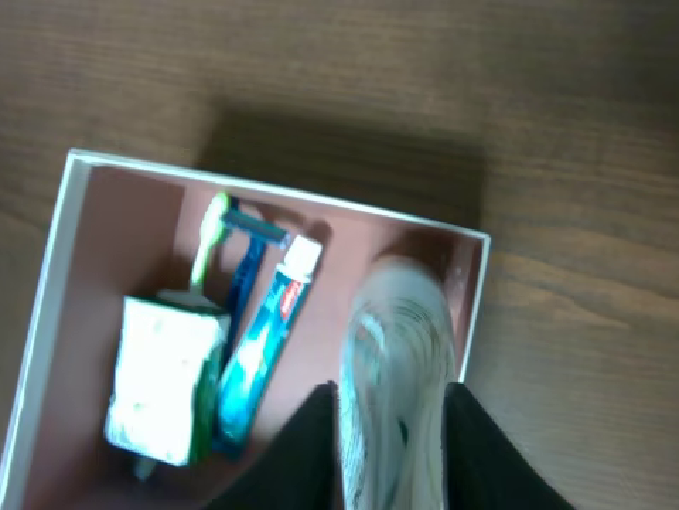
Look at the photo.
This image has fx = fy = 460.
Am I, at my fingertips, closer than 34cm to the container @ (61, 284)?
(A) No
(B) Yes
B
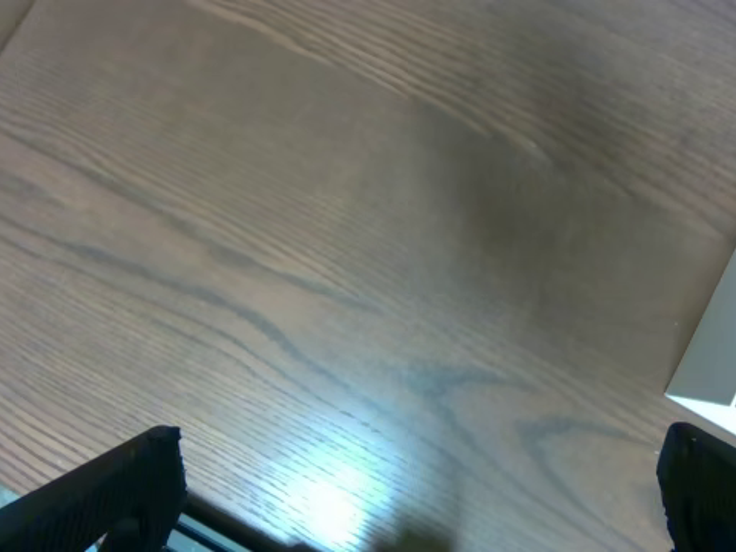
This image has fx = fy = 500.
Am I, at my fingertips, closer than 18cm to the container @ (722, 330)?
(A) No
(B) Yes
A
